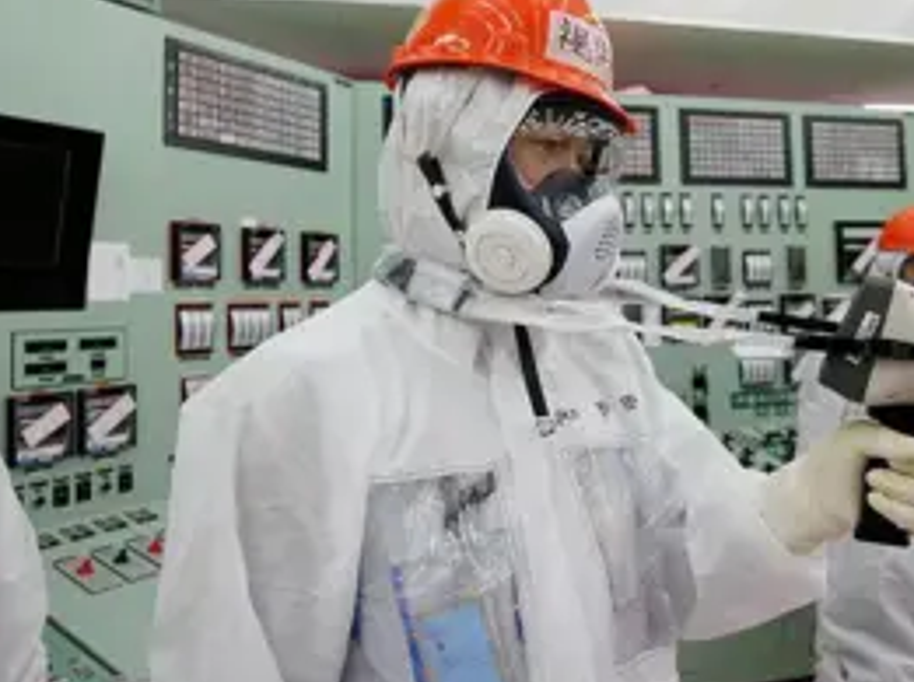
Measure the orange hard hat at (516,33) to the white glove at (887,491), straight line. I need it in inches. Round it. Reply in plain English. The direct distance between the orange hard hat at (516,33) and the white glove at (887,491) works out to 24 inches.
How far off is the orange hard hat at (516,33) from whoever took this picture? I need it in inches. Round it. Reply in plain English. Relative to the camera, the orange hard hat at (516,33) sits at a depth of 45 inches.
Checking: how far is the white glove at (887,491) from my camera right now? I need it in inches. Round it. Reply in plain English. The photo places the white glove at (887,491) at a depth of 42 inches.
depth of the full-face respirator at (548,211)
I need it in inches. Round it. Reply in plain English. Seen from the camera, the full-face respirator at (548,211) lies at a depth of 45 inches.
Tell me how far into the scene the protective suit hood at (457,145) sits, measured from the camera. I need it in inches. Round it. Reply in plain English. The distance between the camera and the protective suit hood at (457,145) comes out to 45 inches.
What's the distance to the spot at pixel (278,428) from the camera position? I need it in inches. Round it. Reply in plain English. The distance from the camera to the spot at pixel (278,428) is 42 inches.
